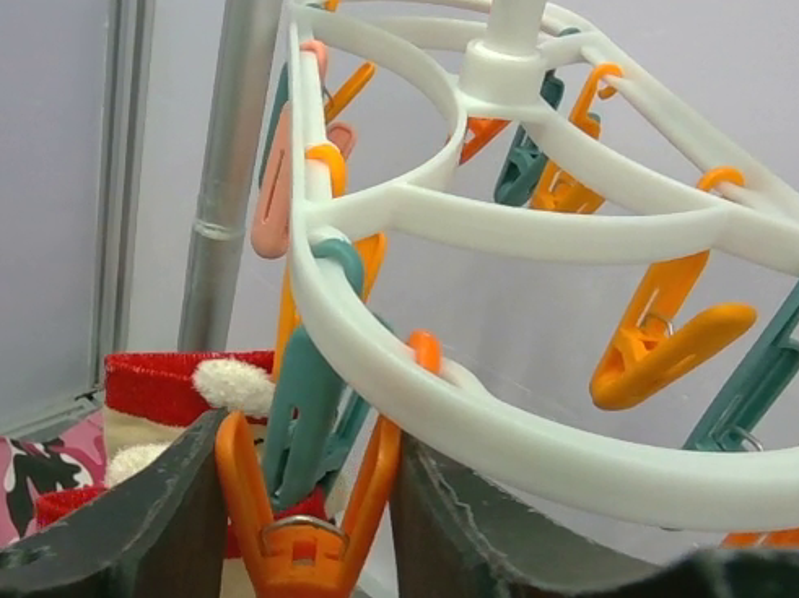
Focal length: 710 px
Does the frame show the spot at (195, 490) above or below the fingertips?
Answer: Below.
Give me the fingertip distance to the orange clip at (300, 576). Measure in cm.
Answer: 3.1 cm.
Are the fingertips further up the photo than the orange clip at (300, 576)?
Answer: Yes.
